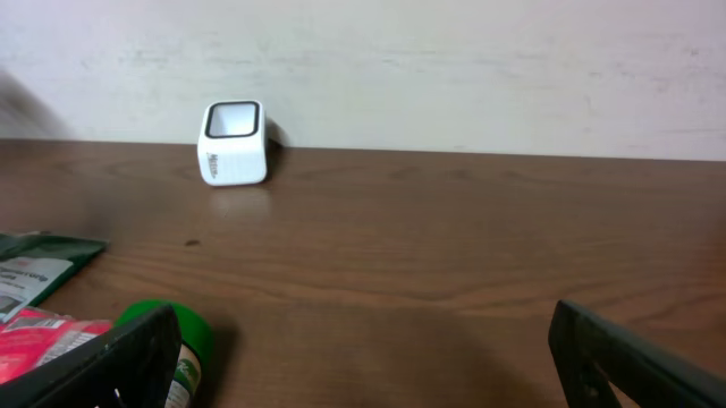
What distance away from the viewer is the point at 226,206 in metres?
0.465

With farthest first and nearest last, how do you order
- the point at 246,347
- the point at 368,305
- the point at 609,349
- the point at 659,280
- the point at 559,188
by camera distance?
1. the point at 559,188
2. the point at 659,280
3. the point at 368,305
4. the point at 246,347
5. the point at 609,349

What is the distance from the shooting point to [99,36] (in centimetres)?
56.4

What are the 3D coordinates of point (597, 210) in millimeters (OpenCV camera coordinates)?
(294, 10, 453)

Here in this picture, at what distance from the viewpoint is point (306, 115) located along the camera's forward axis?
59.6 cm

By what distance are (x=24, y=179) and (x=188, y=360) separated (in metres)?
0.514

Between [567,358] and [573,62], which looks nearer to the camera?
[567,358]

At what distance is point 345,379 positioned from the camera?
0.263m

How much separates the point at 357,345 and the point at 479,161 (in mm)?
387

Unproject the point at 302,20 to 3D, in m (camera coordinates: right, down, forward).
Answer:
(-0.082, -0.260, 0.524)

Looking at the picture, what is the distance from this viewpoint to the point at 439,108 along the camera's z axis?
56.9 cm

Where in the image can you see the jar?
(180,339)

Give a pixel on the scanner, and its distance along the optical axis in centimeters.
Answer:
(236,143), 48.4 centimeters

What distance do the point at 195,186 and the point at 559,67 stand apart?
1.777 ft

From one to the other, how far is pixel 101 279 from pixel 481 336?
0.352 meters

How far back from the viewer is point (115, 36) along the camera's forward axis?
562 millimetres

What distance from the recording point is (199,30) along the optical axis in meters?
0.544

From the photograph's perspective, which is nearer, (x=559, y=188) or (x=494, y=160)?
(x=559, y=188)

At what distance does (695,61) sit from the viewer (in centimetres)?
50.0
